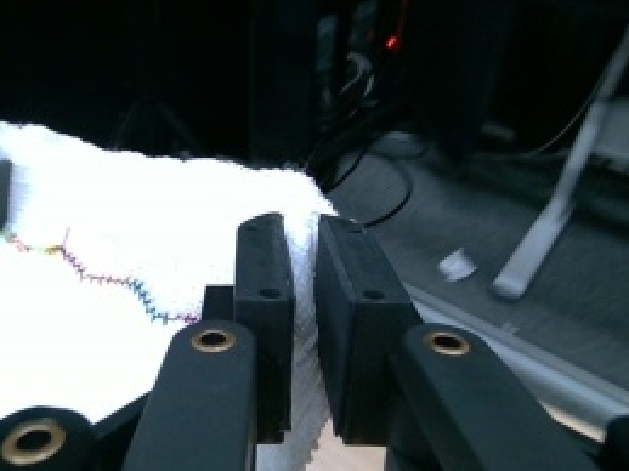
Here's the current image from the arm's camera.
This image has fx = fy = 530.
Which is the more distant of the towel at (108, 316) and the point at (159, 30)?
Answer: the point at (159, 30)
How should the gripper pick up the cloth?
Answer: Pinch a fold of the cloth between the two fingers and lift it slowly so it doesn't slip or snag.
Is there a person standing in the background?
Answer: No, nobody is visible.
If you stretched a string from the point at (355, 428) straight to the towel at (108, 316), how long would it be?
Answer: 8.3 cm
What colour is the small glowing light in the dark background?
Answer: The small glowing light is red.
